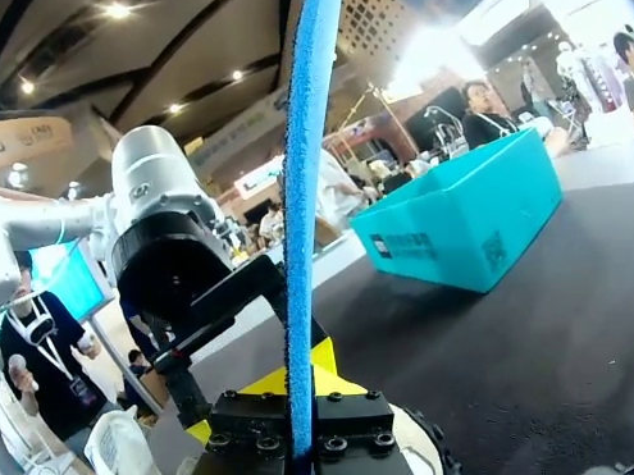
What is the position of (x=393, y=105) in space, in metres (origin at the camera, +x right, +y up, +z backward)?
(1.825, 3.154, -5.674)

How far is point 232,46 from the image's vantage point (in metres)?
4.834

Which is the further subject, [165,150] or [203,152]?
[203,152]

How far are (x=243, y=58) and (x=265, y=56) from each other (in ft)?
2.047

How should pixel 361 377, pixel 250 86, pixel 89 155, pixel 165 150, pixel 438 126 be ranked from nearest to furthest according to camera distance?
pixel 165 150, pixel 361 377, pixel 89 155, pixel 438 126, pixel 250 86

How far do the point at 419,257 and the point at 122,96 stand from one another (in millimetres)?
6445

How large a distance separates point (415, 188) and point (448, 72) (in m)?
6.028

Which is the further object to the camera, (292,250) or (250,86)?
(250,86)

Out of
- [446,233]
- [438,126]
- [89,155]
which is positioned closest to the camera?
[446,233]

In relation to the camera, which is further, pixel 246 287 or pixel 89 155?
pixel 89 155

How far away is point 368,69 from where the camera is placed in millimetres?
5601

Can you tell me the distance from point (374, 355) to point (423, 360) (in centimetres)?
8.0

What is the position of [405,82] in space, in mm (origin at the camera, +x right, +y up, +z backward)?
(2059, 3636, -5282)

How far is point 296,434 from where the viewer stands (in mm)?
63

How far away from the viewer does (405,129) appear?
224.47 inches

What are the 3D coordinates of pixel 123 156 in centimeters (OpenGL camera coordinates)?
(-21.9, 10.1, -24.3)

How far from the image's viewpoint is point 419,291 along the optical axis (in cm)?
41.3

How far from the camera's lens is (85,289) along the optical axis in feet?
3.260

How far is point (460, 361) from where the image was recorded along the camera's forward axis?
21.7 centimetres

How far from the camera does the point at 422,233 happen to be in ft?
1.218

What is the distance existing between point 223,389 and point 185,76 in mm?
6409

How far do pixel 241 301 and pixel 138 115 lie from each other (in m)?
6.769

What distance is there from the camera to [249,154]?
6609 mm
